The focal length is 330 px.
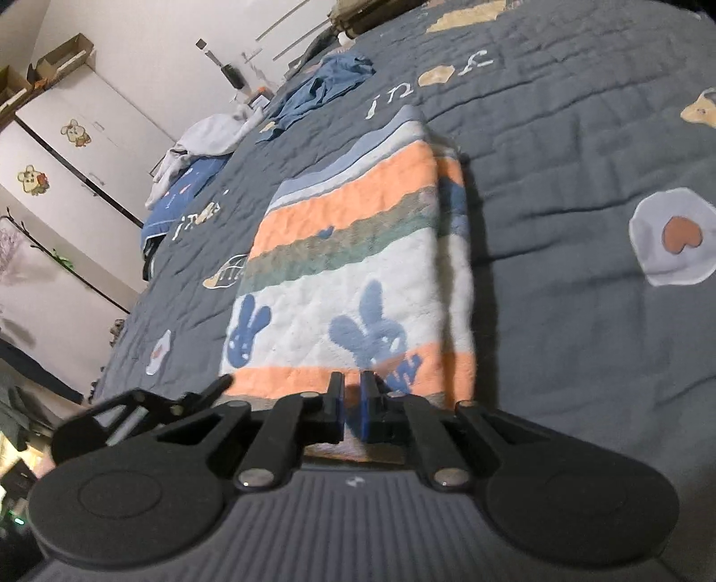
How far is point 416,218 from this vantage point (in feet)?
0.51

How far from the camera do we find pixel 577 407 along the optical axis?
0.365 ft

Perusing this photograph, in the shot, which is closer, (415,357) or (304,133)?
(415,357)

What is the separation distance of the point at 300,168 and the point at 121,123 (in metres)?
2.23

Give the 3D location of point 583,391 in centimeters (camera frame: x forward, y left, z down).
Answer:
(11.3, -9.6, 3.7)

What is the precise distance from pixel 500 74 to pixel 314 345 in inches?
13.97

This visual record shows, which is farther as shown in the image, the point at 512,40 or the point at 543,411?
the point at 512,40

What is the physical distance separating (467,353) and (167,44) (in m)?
2.37

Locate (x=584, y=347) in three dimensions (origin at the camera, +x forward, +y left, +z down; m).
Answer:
(0.121, -0.101, 0.020)

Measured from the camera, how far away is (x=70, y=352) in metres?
1.58

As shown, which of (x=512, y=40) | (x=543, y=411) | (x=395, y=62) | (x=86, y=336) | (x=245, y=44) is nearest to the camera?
(x=543, y=411)

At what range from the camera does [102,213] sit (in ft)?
5.09

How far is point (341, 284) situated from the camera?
16.8 centimetres

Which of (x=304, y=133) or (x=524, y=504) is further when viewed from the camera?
(x=304, y=133)

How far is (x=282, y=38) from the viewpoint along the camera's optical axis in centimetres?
131.3

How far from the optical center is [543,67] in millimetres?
247

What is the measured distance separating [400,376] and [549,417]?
6.8cm

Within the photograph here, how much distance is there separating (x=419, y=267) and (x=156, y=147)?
2518 mm

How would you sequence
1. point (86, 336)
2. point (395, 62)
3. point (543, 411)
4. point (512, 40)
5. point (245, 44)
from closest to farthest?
point (543, 411) → point (512, 40) → point (395, 62) → point (245, 44) → point (86, 336)

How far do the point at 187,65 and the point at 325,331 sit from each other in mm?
2264

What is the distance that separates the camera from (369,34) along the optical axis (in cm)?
89.6

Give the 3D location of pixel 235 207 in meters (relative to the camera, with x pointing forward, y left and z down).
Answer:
(0.527, 0.203, -0.161)

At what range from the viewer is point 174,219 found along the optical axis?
92.5 centimetres
